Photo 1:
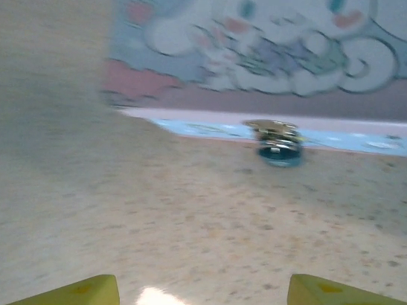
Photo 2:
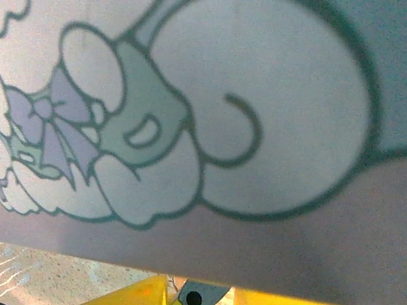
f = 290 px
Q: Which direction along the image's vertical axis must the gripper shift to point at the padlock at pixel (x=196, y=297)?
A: Down.
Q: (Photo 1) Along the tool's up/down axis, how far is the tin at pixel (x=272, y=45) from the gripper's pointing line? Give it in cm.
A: Up 7.0 cm.
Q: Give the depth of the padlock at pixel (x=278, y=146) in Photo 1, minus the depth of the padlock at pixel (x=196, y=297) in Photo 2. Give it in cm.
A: 4.3 cm.
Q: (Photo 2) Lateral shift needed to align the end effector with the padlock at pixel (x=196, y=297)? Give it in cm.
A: Left 0.2 cm.
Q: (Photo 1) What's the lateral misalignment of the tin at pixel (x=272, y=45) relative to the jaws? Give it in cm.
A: Right 2.9 cm.
